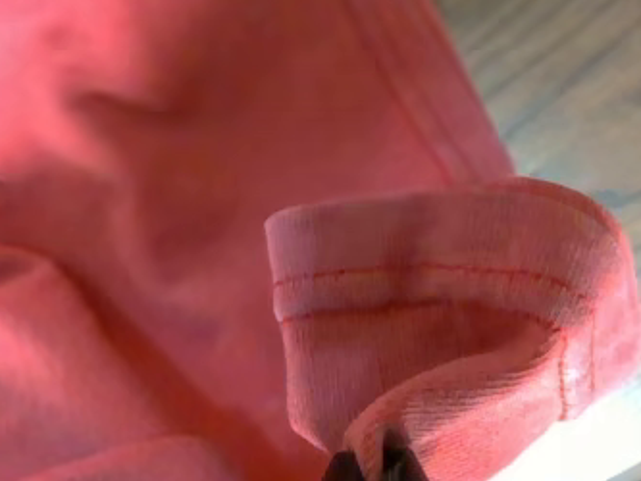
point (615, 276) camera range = 11.5 cm
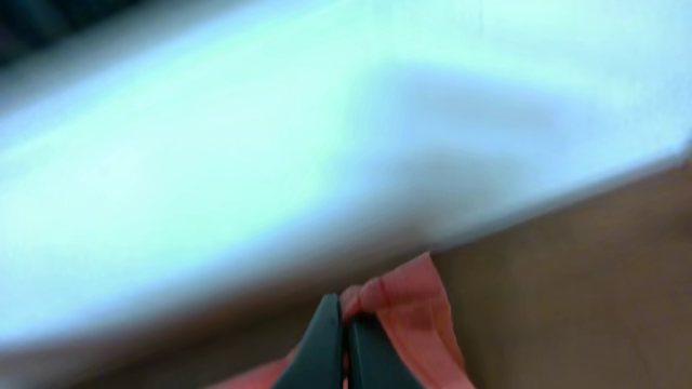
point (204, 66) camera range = 24.4 cm
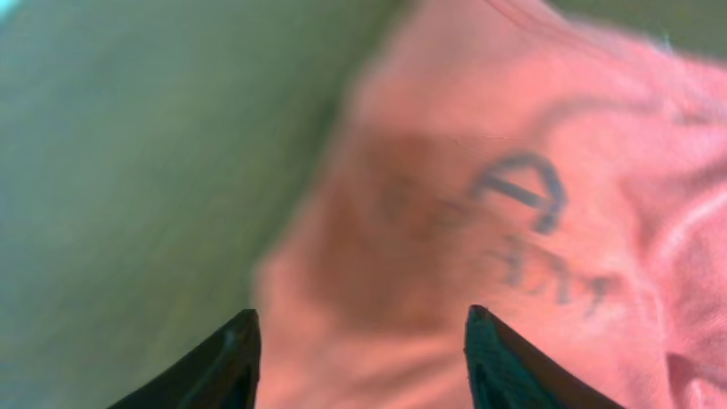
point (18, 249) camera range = 25.0 cm
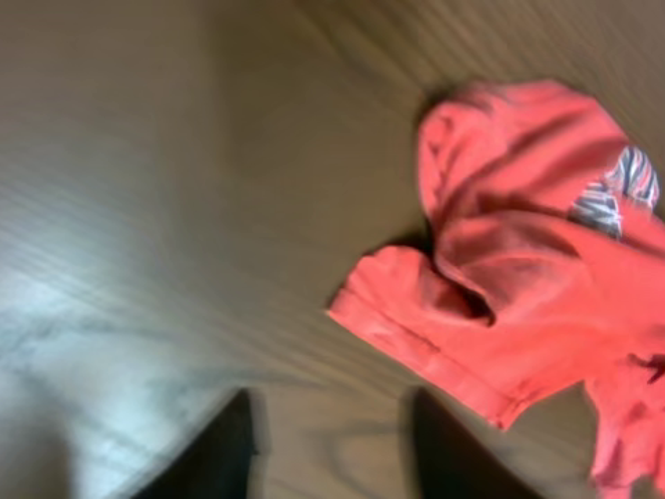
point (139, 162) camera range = 22.8 cm
